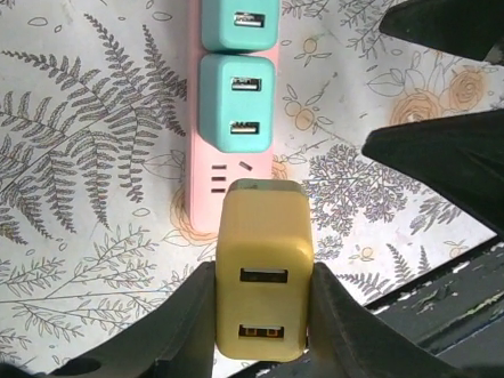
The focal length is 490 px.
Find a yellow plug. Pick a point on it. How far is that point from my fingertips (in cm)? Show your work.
Where the fingertips would meet: pixel (264, 270), depth ~ 14.9 cm
Yellow plug: pixel (263, 248), depth ~ 12.5 cm
Ahead = object depth - fingertip depth = 12.5 - 14.9 = -2.4 cm
Right of the fingertips ~ 0.0 cm
Down from the fingertips ~ -0.9 cm
Straight-line distance = sqrt(ahead**2 + right**2 + down**2) = sqrt((-2.4)**2 + 0.0**2 + (-0.9)**2) = 2.6 cm
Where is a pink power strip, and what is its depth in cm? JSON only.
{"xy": [217, 168], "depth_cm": 25.6}
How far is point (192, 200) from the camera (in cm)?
25.7
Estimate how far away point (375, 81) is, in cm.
30.0
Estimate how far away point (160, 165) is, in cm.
27.4
